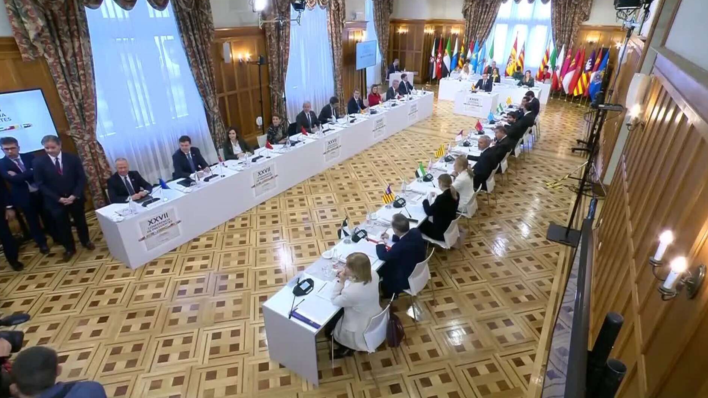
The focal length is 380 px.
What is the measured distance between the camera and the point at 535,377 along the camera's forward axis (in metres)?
3.90

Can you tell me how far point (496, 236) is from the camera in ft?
20.8

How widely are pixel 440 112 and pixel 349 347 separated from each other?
1118 cm

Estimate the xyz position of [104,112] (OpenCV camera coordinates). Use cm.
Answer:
(-455, -157, 683)

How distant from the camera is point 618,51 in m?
12.5

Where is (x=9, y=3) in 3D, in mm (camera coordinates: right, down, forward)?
(-4928, -2796, 5348)

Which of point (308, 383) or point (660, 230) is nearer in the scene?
point (660, 230)

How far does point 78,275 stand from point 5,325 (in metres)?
2.52

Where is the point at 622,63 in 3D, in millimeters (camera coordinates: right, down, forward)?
(7338, -3710, 10342)

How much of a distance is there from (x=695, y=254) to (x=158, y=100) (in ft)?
27.8

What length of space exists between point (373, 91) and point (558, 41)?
859cm

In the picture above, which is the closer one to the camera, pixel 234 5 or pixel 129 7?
pixel 129 7

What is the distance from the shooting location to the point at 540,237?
6297mm

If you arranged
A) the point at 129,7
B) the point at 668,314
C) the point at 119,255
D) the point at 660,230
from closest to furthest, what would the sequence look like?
the point at 668,314 < the point at 660,230 < the point at 119,255 < the point at 129,7

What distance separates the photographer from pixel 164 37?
7523mm

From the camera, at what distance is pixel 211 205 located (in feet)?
20.5

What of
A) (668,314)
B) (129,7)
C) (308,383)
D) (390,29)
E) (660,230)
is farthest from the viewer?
(390,29)

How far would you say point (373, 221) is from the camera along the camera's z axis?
5108 mm

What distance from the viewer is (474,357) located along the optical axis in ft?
13.6

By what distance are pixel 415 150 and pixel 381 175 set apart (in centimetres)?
196

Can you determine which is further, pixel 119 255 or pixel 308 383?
pixel 119 255

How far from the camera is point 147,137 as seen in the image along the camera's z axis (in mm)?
7644

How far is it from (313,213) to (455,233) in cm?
271
